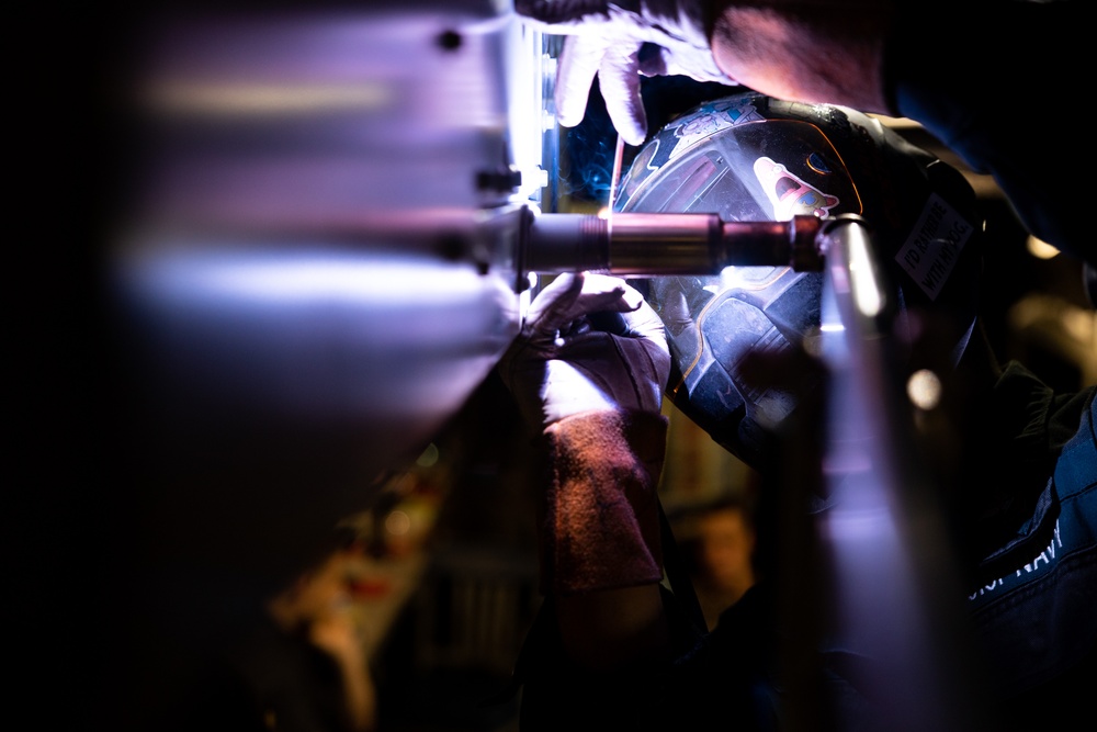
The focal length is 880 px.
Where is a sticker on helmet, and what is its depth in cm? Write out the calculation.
Pixel: (934, 246)
Opposite edges: (922, 290), (947, 203)
Apparent span = √((947 − 922)² + (290 − 203)²) = 91 px
Real span ≈ 7.4 cm
Depth = focal length × real span ÷ apparent span = 880 × 7.4 ÷ 91 = 71.6 cm
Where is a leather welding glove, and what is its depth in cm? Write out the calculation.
Pixel: (595, 429)
Opposite edges: (584, 273), (606, 587)
Apparent span = √((606 − 584)² + (587 − 273)²) = 315 px
Real span ≈ 24.1 cm
Depth = focal length × real span ÷ apparent span = 880 × 24.1 ÷ 315 = 67.3 cm
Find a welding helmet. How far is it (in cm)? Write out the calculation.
Pixel: (782, 188)
Opposite edges: (667, 336), (920, 148)
Apparent span = √((920 − 667)² + (336 − 148)²) = 315 px
Real span ≈ 25.9 cm
Depth = focal length × real span ÷ apparent span = 880 × 25.9 ÷ 315 = 72.4 cm
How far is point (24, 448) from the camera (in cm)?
26.0
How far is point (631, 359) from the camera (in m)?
0.71
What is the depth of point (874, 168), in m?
0.72
